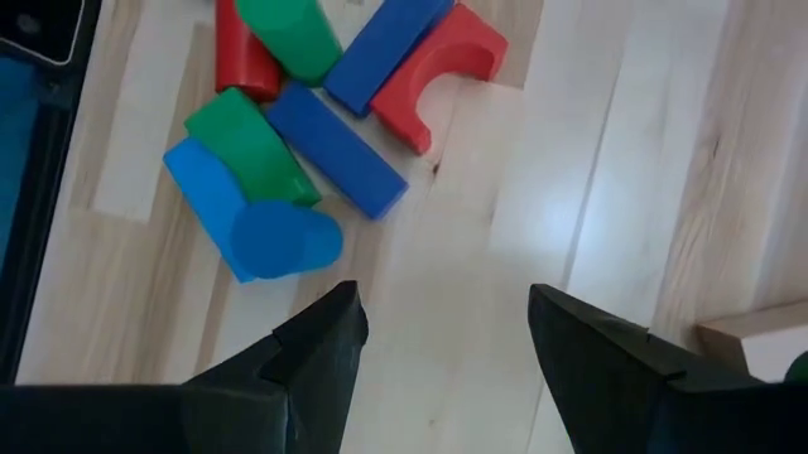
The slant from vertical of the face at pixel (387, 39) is 89 deg.
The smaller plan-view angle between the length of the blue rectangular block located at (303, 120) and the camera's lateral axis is 44 deg.
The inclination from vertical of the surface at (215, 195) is 88 deg.
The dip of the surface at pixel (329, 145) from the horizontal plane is 0 deg.
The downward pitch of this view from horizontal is 85 deg.
